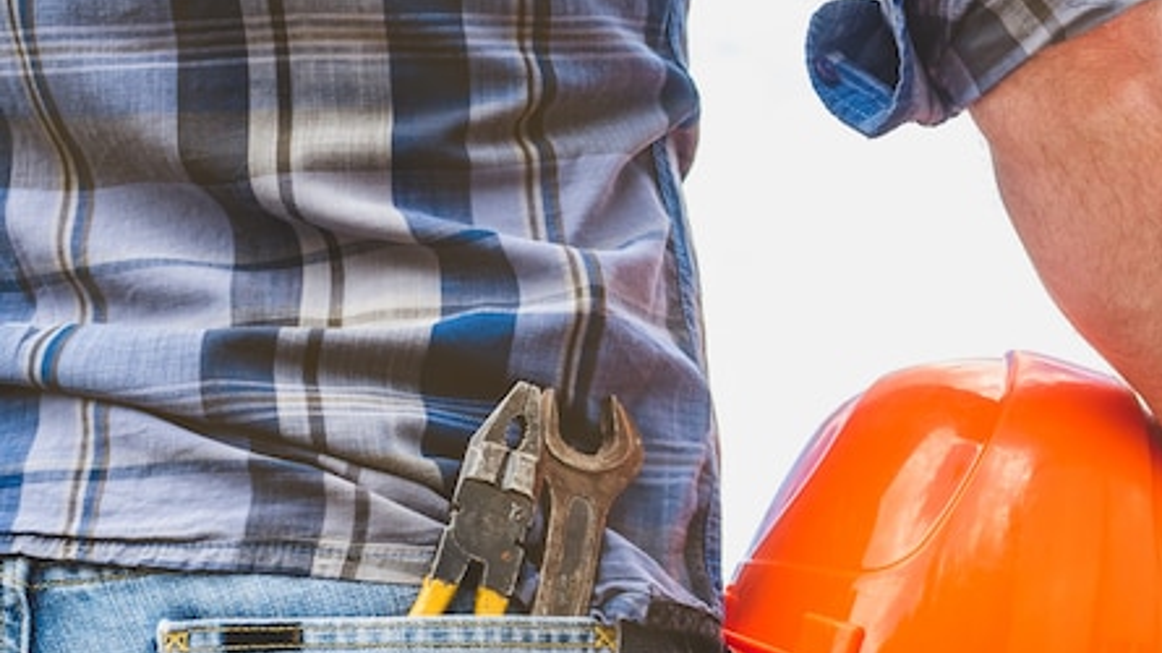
The segment joining the orange hard hat seen at 993,599 and the metal tool seen at 492,508 has a length of 229mm.
The camera sees the metal tool seen at 492,508 at a depth of 1009mm.
The camera sees the orange hard hat at a depth of 1148mm.
In this image, the depth of point 379,578 is roughly 1006mm.
Measured from the camera, point 1040,210 is 1079mm away.
Point 395,400 lies at roughly 1014mm from the camera.
